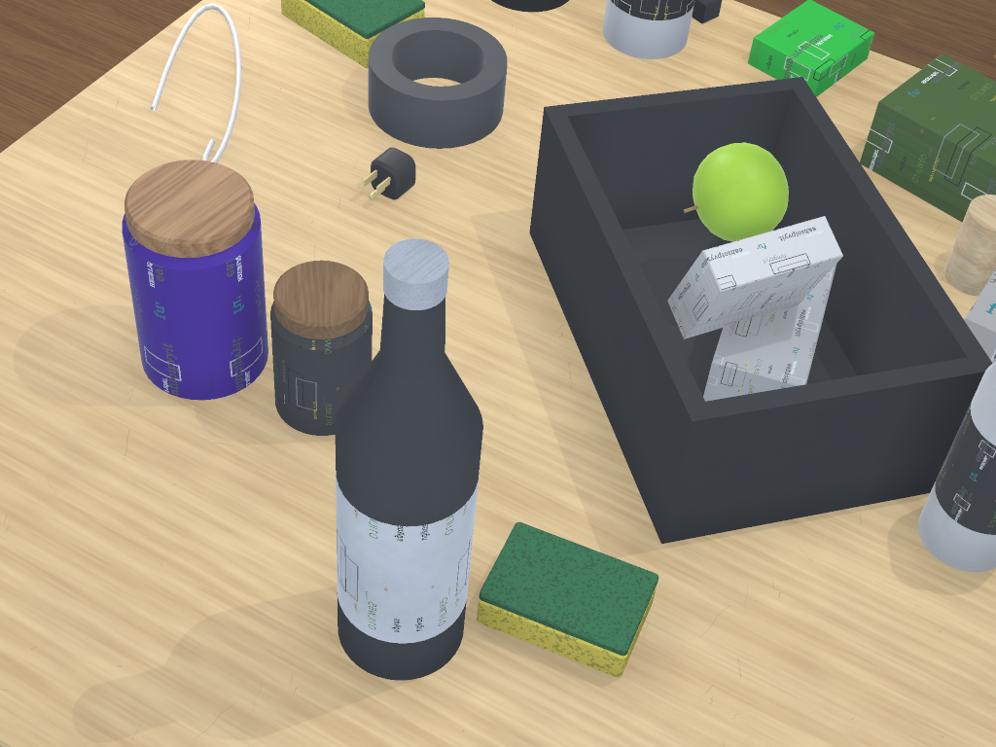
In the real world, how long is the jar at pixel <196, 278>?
16.0 cm
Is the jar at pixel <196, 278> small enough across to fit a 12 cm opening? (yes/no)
yes
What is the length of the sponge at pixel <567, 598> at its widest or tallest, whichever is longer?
9.5 cm
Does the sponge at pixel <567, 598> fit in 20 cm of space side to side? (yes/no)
yes
